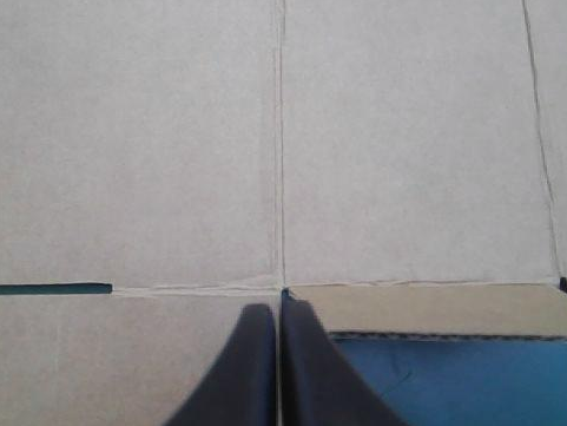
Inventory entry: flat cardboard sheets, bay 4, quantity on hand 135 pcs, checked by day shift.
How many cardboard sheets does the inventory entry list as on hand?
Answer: The entry lists 135 pcs on hand.
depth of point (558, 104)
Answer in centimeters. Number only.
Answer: 25.2
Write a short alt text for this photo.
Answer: A dark gripper points at creased, pale cardboard with blue showing at the lower right.
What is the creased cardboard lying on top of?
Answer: a blue surface
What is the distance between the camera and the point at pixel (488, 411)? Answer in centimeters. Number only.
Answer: 21.0
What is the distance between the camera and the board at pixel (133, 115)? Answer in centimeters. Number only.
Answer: 24.0
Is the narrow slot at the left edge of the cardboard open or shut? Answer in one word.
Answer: open
